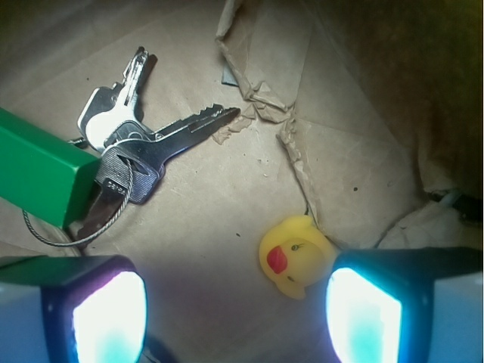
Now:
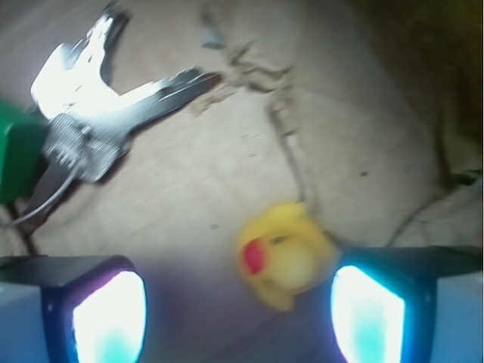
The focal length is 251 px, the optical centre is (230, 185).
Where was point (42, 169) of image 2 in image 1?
[95, 194]
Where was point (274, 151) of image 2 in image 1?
[283, 172]
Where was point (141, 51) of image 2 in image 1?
[170, 89]
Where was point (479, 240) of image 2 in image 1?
[447, 243]
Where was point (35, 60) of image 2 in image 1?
[73, 96]
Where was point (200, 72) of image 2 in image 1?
[220, 108]
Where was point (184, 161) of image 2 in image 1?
[211, 182]
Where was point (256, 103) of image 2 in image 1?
[268, 132]
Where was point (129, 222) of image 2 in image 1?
[168, 234]
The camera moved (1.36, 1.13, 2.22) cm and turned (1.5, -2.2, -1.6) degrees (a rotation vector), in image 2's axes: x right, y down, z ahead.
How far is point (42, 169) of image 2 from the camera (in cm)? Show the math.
Match in image 1: (95, 194)
Lens distortion: too large to triangulate
Estimated depth ≈ 8.6 cm
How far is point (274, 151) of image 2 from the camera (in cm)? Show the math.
Match in image 1: (283, 172)
Lens distortion: small
Corrected for the turn = (283, 172) rotated by (-1.5, 2.2, 1.6) degrees = (293, 180)
Parallax in y = 180 - 151 = 29 px
Pixels from centre = 180 - 185 = -5 px
Depth = (focal length * move down - pixels from centre * move ahead) / parallax = (251 * 1.13 - (-5) * 2.22) / 29 = (283.63 - (-11.1)) / 29 = 294.73 / 29 = 10.2 cm
